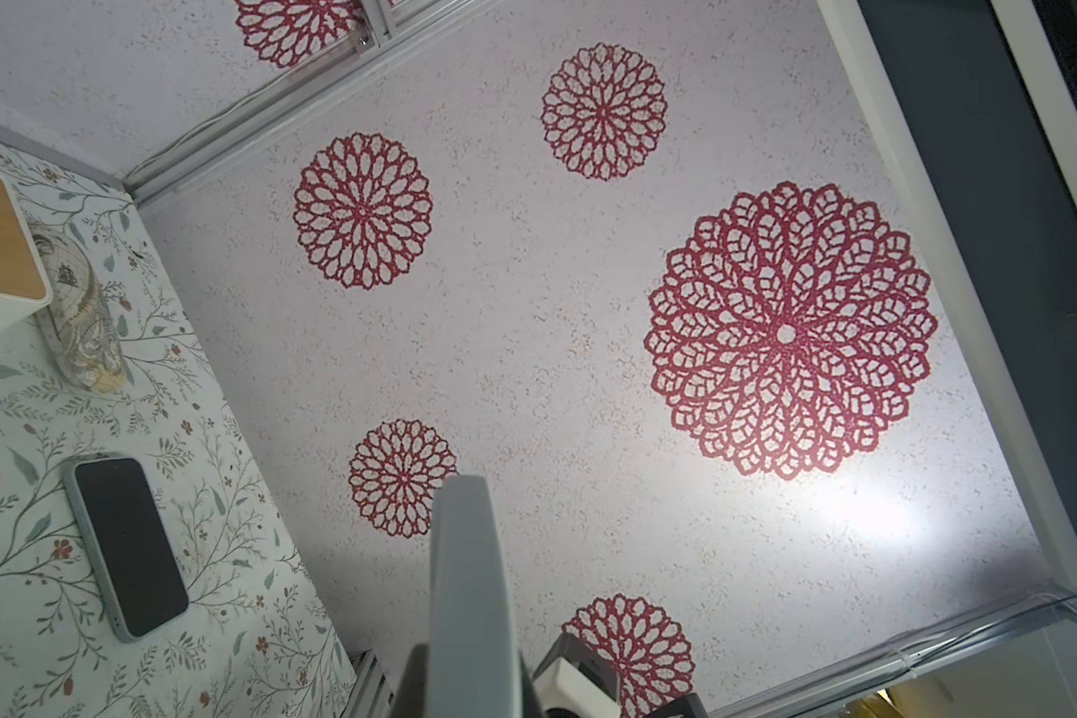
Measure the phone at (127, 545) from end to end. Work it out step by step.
Physical span ~ 14.9 cm
Endpoints: (95, 455), (156, 627)
Span in the image = sqrt((156 - 95)**2 + (627 - 455)**2) = 182 px
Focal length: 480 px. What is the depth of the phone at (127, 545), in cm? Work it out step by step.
Distance = focal length * physical span / span in the image = 480 * 14.9 / 182 = 39.3 cm
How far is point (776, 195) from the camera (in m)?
0.659
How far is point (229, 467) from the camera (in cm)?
60.9
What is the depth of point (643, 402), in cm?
69.3
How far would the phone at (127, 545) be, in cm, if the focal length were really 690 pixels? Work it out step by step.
Distance = focal length * physical span / span in the image = 690 * 14.9 / 182 = 56.5 cm
